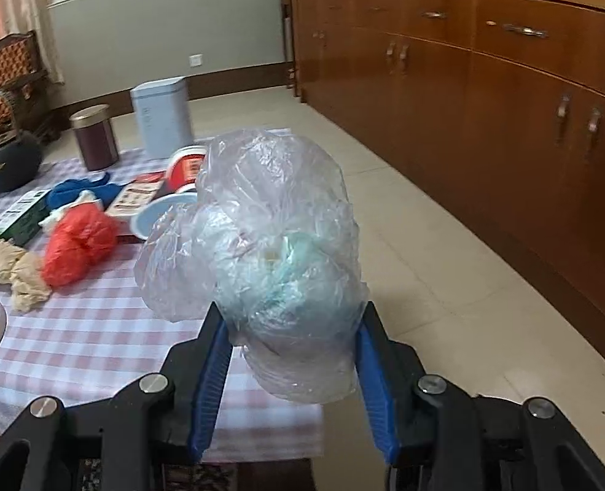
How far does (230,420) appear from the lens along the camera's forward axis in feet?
0.756

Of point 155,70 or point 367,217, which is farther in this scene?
point 155,70

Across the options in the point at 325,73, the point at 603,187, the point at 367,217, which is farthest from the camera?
the point at 325,73

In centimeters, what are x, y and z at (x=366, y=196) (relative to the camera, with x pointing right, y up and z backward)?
(23.0, 17.2, -132.3)

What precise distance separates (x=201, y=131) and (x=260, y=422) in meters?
2.007

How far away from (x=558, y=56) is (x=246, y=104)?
207.6cm

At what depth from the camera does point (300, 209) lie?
10.7 cm

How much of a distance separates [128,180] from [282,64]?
2.460m

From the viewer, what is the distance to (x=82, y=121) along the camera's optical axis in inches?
20.34

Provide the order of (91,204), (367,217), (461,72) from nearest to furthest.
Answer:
(91,204), (461,72), (367,217)

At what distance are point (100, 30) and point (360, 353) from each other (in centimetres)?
284.3

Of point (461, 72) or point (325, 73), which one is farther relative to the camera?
point (325, 73)

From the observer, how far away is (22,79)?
163.3 centimetres

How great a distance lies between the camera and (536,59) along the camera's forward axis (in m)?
0.665

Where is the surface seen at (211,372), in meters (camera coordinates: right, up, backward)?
(-0.022, -0.032, -0.089)

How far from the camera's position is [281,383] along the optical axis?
11.7cm

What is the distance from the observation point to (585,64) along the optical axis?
0.547m

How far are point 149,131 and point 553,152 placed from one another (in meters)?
0.847

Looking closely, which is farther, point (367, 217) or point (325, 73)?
point (325, 73)

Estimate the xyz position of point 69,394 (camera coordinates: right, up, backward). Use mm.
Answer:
(-174, -118, -231)

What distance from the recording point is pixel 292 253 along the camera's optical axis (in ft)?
0.331

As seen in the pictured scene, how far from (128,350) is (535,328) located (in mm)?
891

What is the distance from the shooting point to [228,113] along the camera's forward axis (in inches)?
87.94
